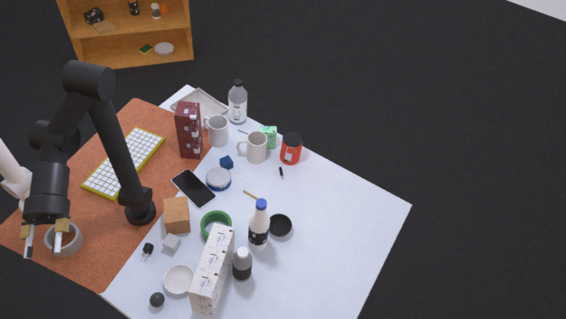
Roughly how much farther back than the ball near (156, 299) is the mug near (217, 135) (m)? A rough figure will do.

0.3m

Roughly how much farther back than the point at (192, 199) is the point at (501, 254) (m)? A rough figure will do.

1.1m

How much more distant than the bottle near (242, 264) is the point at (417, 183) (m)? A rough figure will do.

1.6m

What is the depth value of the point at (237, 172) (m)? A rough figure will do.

1.4m

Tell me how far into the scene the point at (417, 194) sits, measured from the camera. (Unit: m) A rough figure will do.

2.6m

